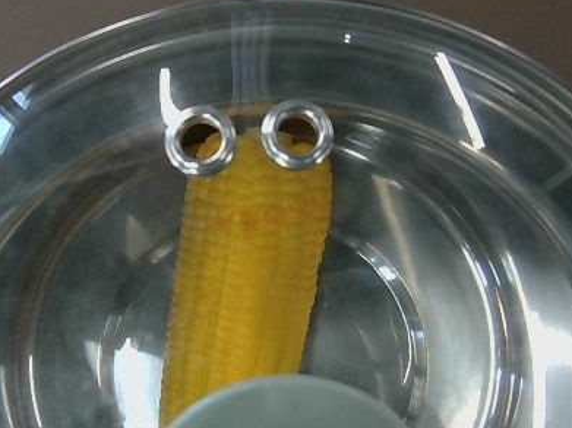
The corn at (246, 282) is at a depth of 218 millimetres.
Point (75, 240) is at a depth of 229 millimetres.
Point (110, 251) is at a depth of 256 millimetres.
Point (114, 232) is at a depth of 249 millimetres.
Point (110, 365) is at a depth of 268 millimetres.
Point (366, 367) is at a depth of 287 millimetres.
